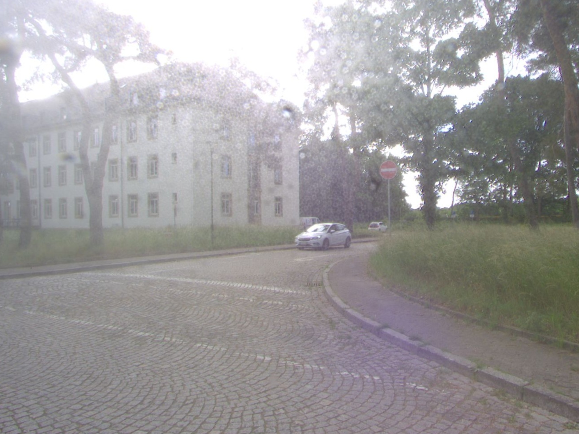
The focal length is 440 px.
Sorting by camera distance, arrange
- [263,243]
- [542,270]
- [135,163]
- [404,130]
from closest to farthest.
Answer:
[542,270] → [404,130] → [263,243] → [135,163]

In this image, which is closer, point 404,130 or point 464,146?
point 464,146

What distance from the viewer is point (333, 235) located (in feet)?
81.4

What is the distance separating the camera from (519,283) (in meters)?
6.10

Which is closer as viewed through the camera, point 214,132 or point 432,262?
point 432,262

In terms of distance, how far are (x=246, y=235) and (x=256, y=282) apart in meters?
15.1

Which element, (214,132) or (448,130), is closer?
(448,130)

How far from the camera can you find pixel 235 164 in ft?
145

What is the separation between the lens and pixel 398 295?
28.2 ft

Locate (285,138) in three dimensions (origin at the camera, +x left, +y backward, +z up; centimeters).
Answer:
(35, -5135, 878)

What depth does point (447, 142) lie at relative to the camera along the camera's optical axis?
18.5m

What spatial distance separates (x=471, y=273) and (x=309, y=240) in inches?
655

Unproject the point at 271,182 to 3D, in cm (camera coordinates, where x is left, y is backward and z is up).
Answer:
(186, -4911, 365)

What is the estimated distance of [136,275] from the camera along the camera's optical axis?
43.1 ft

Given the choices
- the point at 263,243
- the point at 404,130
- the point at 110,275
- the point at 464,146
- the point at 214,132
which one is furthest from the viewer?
the point at 214,132

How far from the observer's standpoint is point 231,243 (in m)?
24.7

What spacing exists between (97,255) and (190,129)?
2360cm

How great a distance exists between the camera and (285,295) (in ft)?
31.6

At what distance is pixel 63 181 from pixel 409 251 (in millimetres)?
50770

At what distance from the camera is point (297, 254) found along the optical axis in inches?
809

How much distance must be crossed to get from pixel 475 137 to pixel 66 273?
49.4ft

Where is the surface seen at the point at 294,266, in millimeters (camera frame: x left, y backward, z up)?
(-226, -15810, -1695)

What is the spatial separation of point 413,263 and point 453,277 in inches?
61.2
